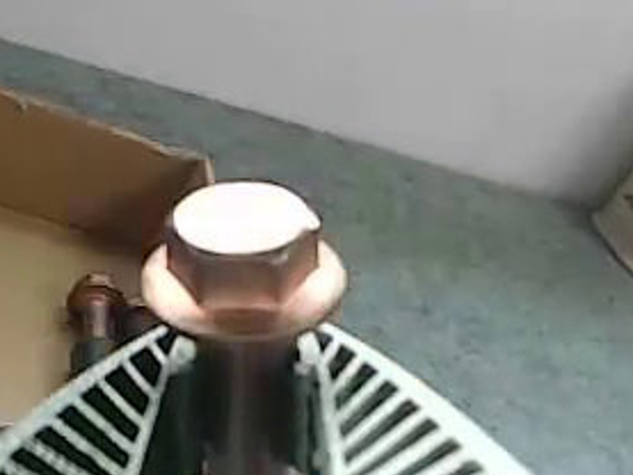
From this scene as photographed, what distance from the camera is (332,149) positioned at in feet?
1.941

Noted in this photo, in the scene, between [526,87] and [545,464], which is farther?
[526,87]

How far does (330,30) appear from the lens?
54.3 cm

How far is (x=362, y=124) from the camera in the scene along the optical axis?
1.954ft

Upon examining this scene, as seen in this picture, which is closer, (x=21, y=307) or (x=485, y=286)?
(x=21, y=307)

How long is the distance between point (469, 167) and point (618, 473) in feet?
0.731

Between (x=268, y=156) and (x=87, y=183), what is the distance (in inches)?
6.53

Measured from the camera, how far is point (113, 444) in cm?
10.8

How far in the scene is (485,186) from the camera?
0.665m

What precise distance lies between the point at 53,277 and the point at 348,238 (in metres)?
0.186

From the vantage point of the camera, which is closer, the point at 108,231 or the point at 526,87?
the point at 108,231

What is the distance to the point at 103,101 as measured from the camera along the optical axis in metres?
0.495

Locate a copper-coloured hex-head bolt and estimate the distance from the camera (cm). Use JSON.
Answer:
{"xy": [245, 435], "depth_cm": 12.3}

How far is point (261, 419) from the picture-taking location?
122 millimetres

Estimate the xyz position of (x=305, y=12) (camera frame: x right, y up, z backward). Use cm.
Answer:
(-0.6, 11.6, -53.0)

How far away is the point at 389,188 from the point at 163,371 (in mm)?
478

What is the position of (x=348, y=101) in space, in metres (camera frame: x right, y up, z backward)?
(0.018, 0.077, -0.582)

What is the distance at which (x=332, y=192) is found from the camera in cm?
55.1
